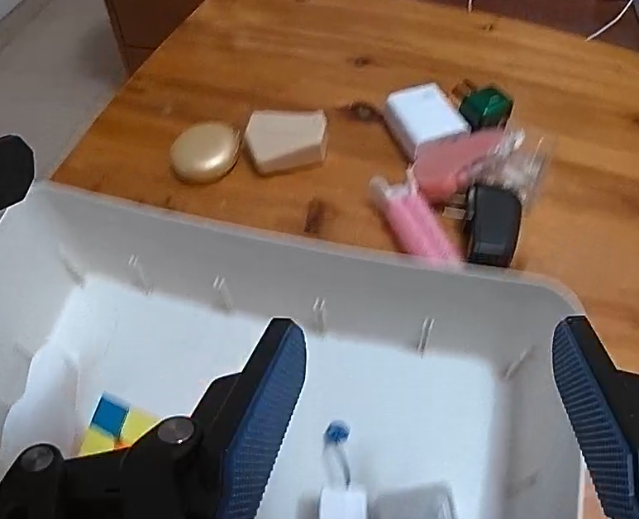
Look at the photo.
- What's the camera's distance to pixel (161, 87) (centimeters)? Leave out the unit.
= 44.2
- quick q: pixel (62, 99) under 400 centimeters from the cam? Yes or no?
= Yes.
- How far back from the lens is pixel (302, 111) (centimeters)? Leave out the unit.
= 41.2
- Pixel (11, 39) and pixel (314, 397): which is further from the camera?
= pixel (11, 39)
